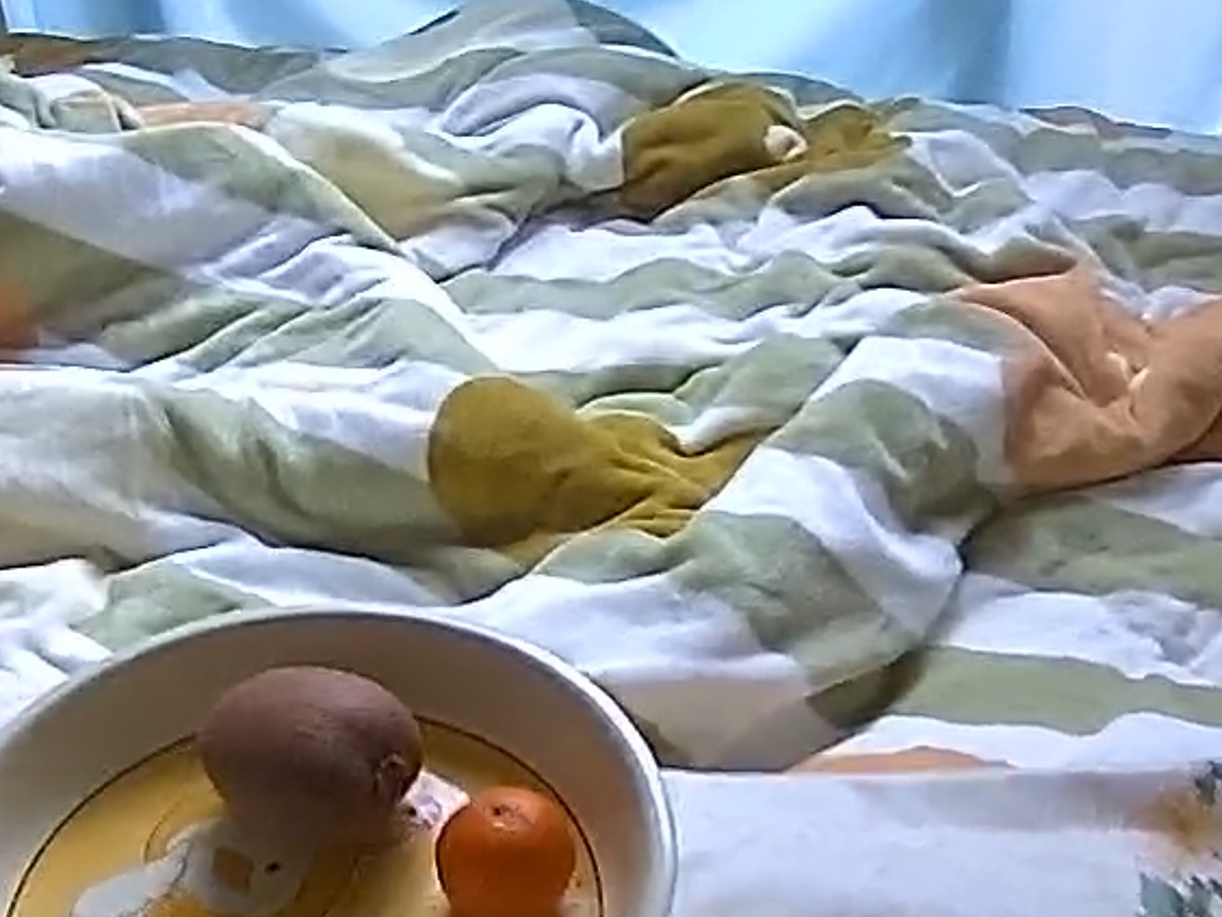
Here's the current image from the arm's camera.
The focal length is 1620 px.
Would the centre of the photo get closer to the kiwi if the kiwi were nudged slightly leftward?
no
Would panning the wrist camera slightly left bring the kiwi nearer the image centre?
yes
